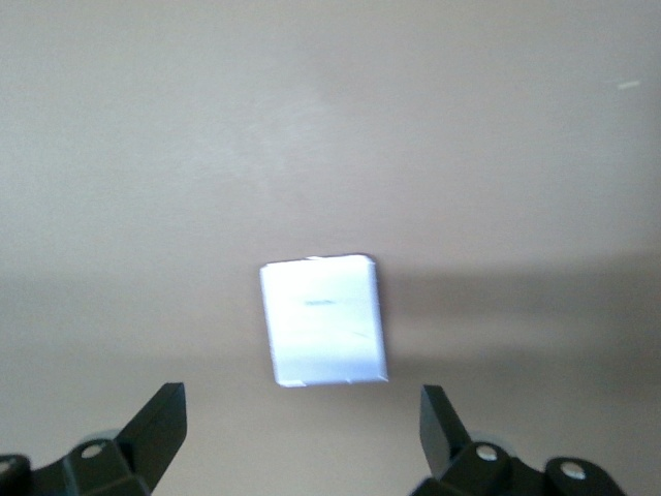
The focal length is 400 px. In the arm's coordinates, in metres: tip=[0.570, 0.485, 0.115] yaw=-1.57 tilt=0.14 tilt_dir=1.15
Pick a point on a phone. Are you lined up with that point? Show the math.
Phone: at (323, 319)
Spot straight below the gripper: (336, 327)
Error right in the image ≈ -0.008 m
Error up in the image ≈ 0.005 m
Image right, in the arm's axes = (cos(yaw), sin(yaw)) = (cos(-1.57), sin(-1.57)) = (0.001, -1.000)
Image up, in the arm's axes = (-sin(yaw), cos(yaw)) = (1.000, 0.001)
Move = error right × image right + error up × image up = -0.008 × (0.001, -1.000) + 0.005 × (1.000, 0.001) = (0.005, 0.008) m
New position = tip + move = (0.570, 0.485) + (0.005, 0.008) = (0.575, 0.493) m
Length of the move = √(0.005² + 0.008²) = 0.009 m
Lined up (within 0.02 m)? 0.009 < 0.02, so yes
